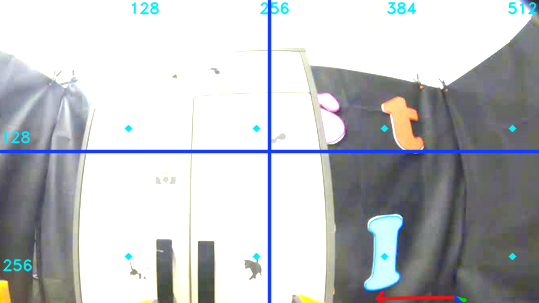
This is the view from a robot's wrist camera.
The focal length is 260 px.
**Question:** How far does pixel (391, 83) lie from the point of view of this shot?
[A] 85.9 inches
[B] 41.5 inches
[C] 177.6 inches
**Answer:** B

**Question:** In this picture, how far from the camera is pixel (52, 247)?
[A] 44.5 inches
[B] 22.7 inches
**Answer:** B

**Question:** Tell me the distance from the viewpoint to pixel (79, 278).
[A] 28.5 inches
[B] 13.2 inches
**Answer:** B

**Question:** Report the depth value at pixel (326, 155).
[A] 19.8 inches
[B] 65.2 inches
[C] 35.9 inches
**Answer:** A

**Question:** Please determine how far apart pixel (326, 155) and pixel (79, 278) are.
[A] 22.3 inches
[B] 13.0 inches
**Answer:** A

